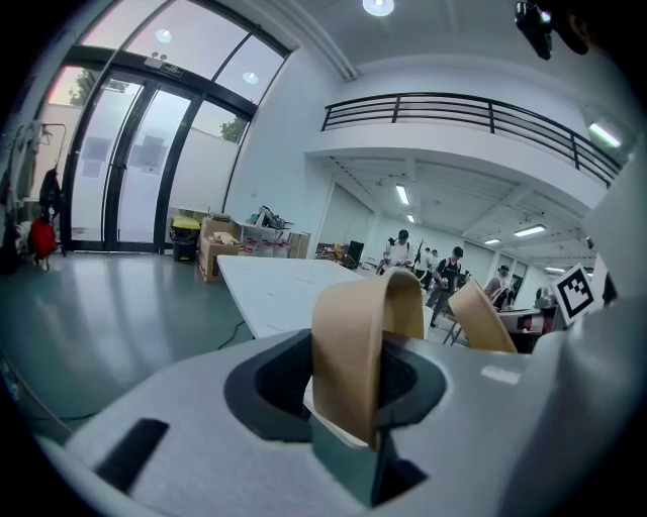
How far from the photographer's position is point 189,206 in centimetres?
179.6

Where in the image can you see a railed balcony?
(465,111)

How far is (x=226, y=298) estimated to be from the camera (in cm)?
140.6

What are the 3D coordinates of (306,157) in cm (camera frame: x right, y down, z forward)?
(-42.0, -206.8, 281.4)

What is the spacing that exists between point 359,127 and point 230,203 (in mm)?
2414

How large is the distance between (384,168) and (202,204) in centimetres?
349.6

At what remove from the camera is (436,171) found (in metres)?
2.250

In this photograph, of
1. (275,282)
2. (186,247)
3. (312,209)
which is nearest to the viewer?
(275,282)

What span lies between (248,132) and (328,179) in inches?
81.51

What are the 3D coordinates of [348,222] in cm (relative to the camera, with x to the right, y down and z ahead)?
(71.3, -115.9, 505.6)

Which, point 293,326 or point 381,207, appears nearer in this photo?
point 293,326

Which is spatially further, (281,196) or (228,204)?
(281,196)

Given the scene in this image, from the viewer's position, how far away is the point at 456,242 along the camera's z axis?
442.3 cm

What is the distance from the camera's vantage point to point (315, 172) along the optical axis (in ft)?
10.357

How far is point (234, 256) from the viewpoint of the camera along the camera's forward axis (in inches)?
21.77

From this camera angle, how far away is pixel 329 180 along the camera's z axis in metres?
3.565

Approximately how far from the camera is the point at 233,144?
193.9cm

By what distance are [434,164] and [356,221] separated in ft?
11.450
